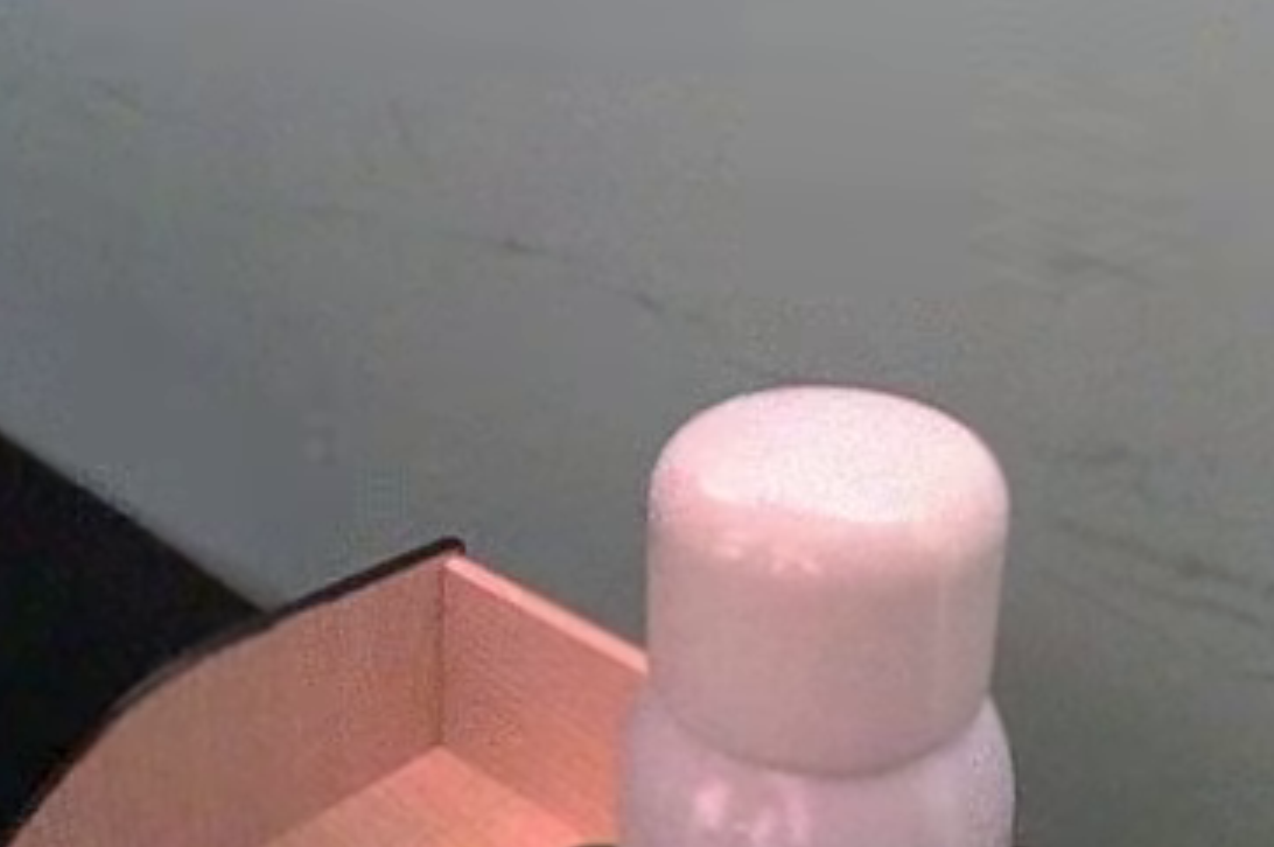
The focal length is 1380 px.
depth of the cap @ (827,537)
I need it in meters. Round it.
0.11 meters

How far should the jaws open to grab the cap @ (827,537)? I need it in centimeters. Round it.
3 centimeters

